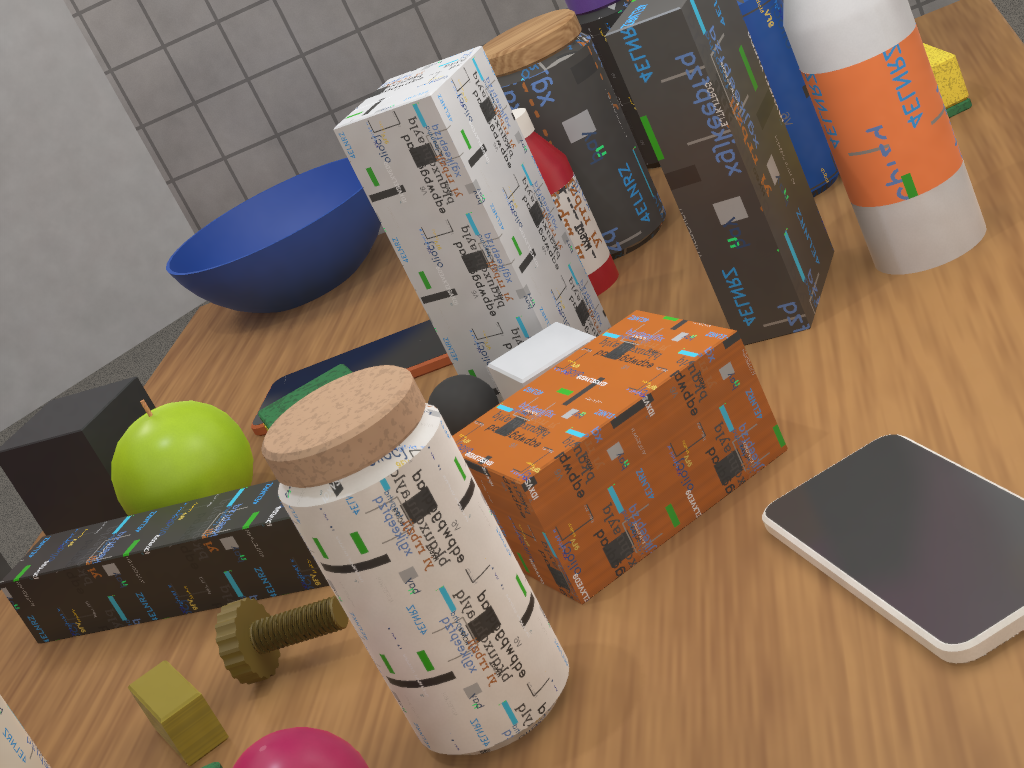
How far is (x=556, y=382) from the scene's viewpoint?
71.2cm

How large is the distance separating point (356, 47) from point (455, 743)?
869 mm

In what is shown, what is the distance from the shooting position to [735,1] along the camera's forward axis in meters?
0.813

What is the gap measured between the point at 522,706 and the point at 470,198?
31.3 cm

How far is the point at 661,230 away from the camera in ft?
3.363

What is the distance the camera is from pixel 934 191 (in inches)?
30.85

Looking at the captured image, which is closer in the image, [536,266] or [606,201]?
[536,266]

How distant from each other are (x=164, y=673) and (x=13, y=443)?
1.009ft

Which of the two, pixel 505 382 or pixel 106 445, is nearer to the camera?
pixel 505 382

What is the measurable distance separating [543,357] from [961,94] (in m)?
0.357

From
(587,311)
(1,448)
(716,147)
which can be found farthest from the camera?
(1,448)

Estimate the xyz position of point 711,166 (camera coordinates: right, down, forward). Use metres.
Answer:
(0.098, -0.107, 0.769)

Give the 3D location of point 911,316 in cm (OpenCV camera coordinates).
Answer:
(19.4, -3.3, 76.3)

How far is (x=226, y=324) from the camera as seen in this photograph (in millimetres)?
1280

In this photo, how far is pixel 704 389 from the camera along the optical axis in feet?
2.210

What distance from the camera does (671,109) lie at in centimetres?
76.0

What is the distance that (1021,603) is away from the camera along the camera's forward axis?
52.5cm
